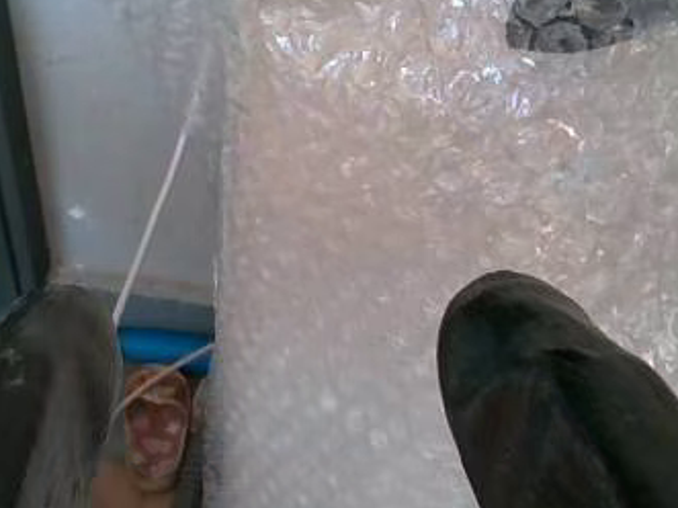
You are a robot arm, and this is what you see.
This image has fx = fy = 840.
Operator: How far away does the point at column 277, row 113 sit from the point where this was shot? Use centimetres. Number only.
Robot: 20.9
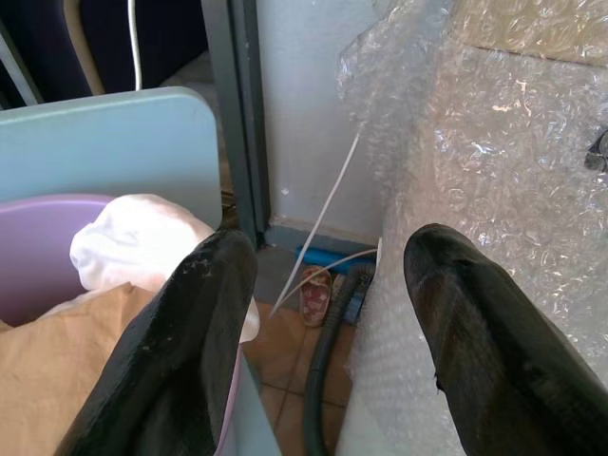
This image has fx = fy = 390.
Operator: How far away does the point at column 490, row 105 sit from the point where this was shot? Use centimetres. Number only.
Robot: 14.5
